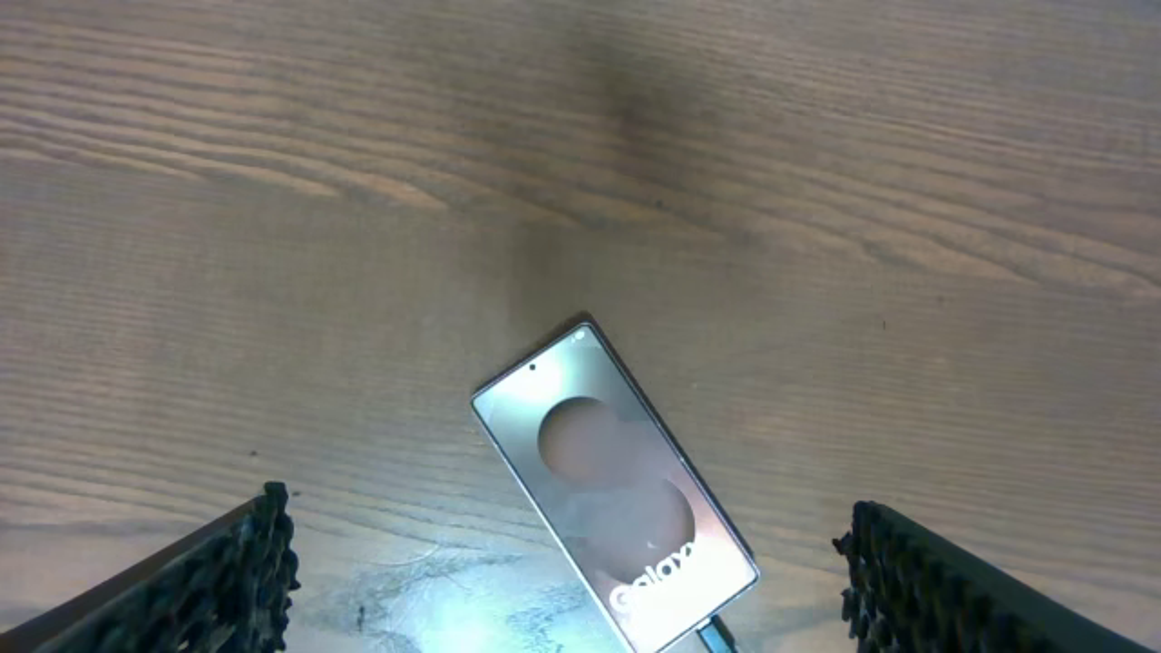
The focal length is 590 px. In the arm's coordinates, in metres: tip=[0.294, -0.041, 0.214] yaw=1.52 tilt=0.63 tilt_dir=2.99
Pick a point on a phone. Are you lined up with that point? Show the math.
Phone: pixel (635, 517)
Where the gripper would land if lowered straight down: (549, 462)
Offset right in the image ≈ 0.044 m
Offset up in the image ≈ -0.028 m
Image right, in the arm's axes = (cos(yaw), sin(yaw)) = (cos(1.52), sin(1.52)) = (0.051, 0.999)
Image up, in the arm's axes = (-sin(yaw), cos(yaw)) = (-0.999, 0.051)
Move = offset right × image right + offset up × image up = 0.044 × (0.051, 0.999) + (-0.028) × (-0.999, 0.051) = (0.030, 0.043) m
Goal = tip + move = (0.294, -0.041) + (0.030, 0.043) = (0.324, 0.002) m
Distance to move = √(0.030² + 0.043²) = 0.052 m
Lined up (within 0.02 m)? 0.052 ≥ 0.02, so no
